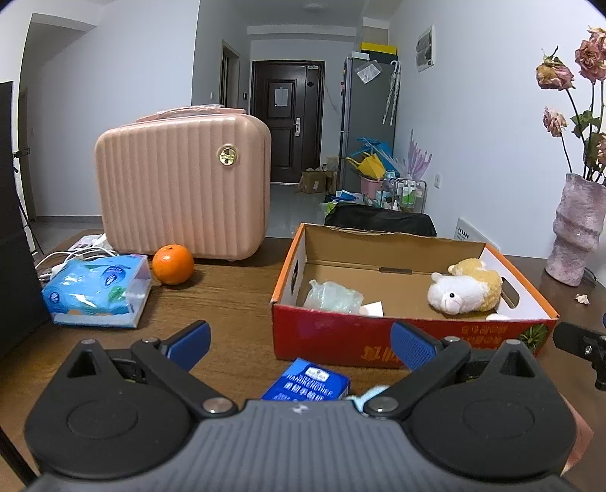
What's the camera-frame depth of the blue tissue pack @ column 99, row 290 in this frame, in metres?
~0.272 metres
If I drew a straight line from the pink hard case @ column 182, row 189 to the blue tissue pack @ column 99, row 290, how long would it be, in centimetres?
~19.5 centimetres
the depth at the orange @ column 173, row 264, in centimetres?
~36.9 centimetres
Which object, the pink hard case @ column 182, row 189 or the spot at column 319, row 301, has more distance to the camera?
the pink hard case @ column 182, row 189
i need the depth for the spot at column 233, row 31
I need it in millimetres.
~2786 millimetres
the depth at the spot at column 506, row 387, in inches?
~2.2 inches
